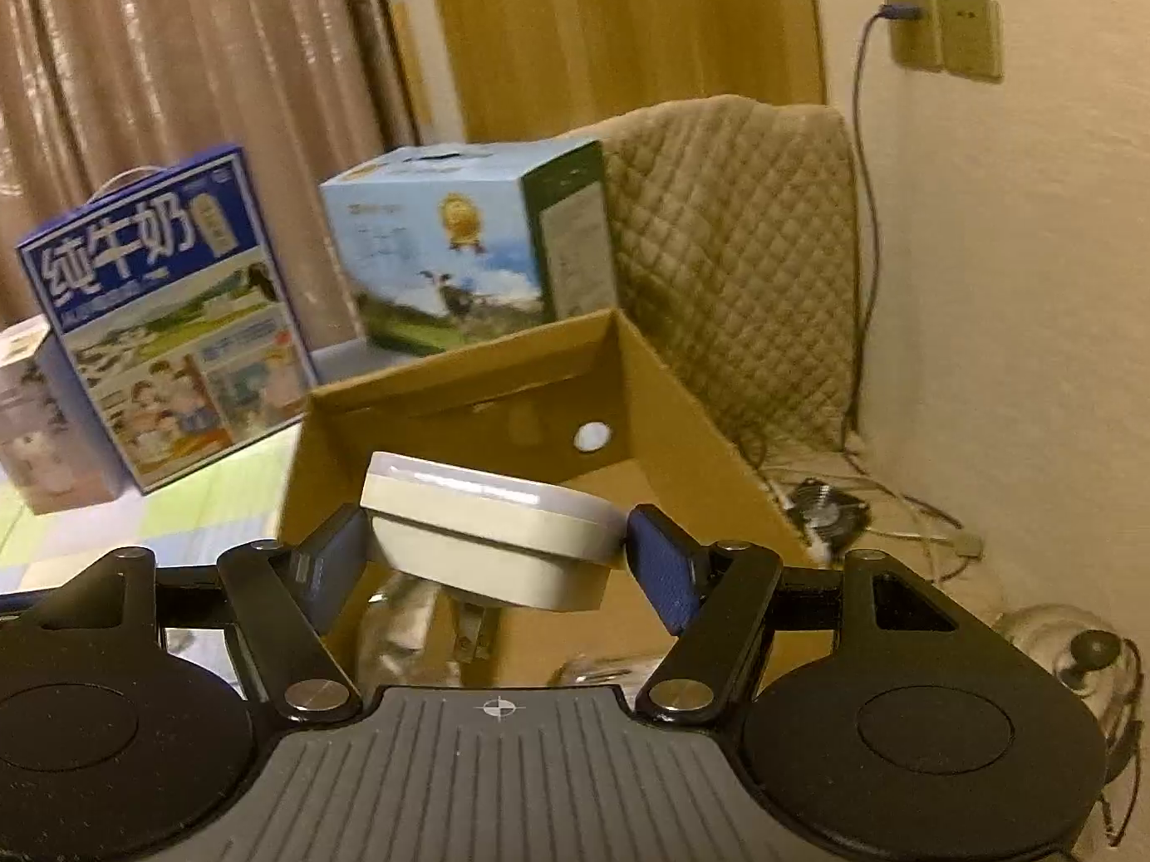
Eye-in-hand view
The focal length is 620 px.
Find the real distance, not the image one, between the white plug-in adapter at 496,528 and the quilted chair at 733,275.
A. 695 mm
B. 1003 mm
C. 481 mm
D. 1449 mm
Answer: A
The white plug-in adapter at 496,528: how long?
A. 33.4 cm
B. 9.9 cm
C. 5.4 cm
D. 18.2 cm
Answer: C
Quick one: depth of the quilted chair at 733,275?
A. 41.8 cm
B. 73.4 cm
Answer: B
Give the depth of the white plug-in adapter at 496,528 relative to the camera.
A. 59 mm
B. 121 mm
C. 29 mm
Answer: B
